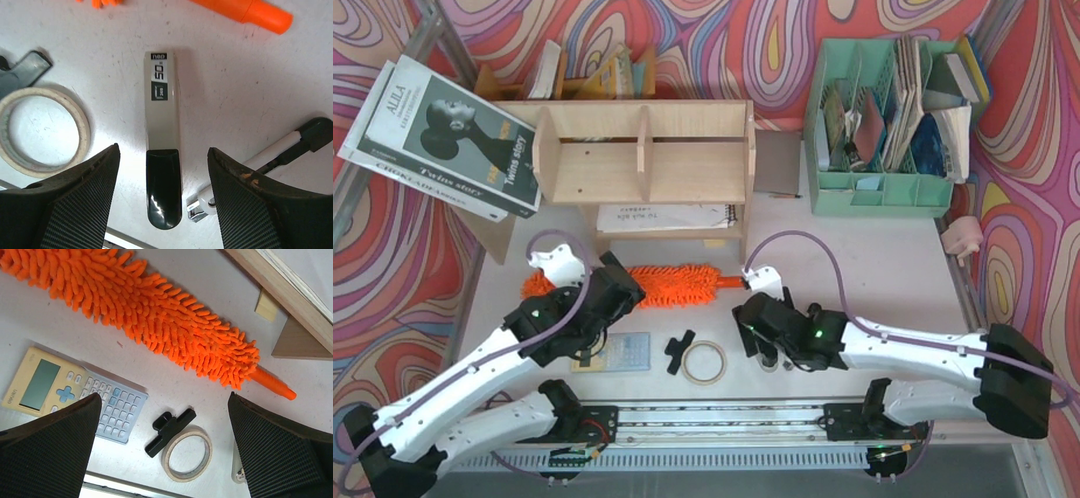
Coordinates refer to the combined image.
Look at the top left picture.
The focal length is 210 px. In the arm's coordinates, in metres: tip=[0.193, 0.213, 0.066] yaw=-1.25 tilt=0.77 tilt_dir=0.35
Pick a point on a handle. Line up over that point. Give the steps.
Handle: pixel (244, 10)
Where the gripper would land: (164, 147)
Offset right in the image ≈ 0.063 m
Offset up in the image ≈ 0.112 m
Image right, in the arm's axes = (cos(yaw), sin(yaw)) = (cos(-1.25), sin(-1.25)) = (0.315, -0.949)
Image up, in the arm's axes = (-sin(yaw), cos(yaw)) = (0.949, 0.315)
Move = offset right × image right + offset up × image up = 0.063 × (0.315, -0.949) + 0.112 × (0.949, 0.315) = (0.126, -0.025) m
New position = tip + move = (0.193, 0.213) + (0.126, -0.025) = (0.319, 0.188) m
Distance to move = √(0.126² + (-0.025)²) = 0.128 m
Lined up already (within 0.02 m)? 0.128 ≥ 0.02, so no
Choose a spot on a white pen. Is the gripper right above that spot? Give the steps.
White pen: pixel (270, 155)
Where the gripper would land: (164, 147)
Offset right in the image ≈ 0.102 m
Offset up in the image ≈ -0.015 m
Image right, in the arm's axes = (cos(yaw), sin(yaw)) = (cos(-1.25), sin(-1.25)) = (0.315, -0.949)
Image up, in the arm's axes = (-sin(yaw), cos(yaw)) = (0.949, 0.315)
Move = offset right × image right + offset up × image up = 0.102 × (0.315, -0.949) + (-0.015) × (0.949, 0.315) = (0.018, -0.102) m
New position = tip + move = (0.193, 0.213) + (0.018, -0.102) = (0.211, 0.111) m
Distance to move = √(0.018² + (-0.102)²) = 0.104 m
Lined up (within 0.02 m)? 0.104 ≥ 0.02, so no
